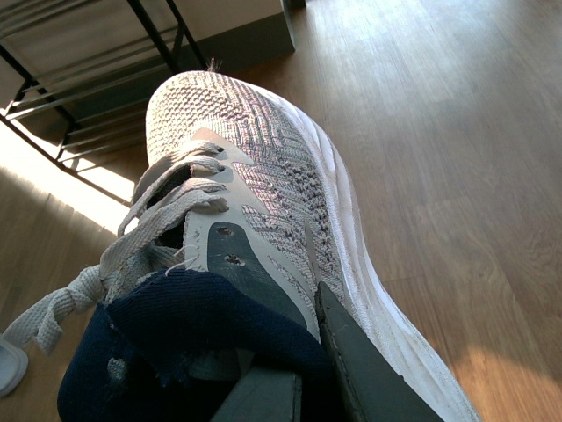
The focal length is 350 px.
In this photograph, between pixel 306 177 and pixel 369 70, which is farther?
pixel 369 70

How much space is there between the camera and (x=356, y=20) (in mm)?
1042

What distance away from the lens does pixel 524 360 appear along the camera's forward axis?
47.2 centimetres

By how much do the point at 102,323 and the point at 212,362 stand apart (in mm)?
28

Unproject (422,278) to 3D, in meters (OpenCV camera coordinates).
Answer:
(0.228, 0.102, 0.562)

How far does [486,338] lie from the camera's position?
1.628ft

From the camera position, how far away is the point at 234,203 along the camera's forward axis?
10.6cm

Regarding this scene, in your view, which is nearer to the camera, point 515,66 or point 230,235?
point 230,235

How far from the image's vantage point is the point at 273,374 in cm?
6.2

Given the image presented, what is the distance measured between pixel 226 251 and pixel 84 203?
963mm

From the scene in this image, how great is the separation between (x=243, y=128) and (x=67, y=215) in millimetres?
921

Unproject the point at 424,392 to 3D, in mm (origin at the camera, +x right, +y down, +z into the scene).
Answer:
(49, 60, 118)

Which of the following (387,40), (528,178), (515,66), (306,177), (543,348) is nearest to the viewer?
(306,177)

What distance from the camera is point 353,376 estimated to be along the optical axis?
0.063 metres

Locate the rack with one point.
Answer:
(75, 91)

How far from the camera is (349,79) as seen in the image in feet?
2.919

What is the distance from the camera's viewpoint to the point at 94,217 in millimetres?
863

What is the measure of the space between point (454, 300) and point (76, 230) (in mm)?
840
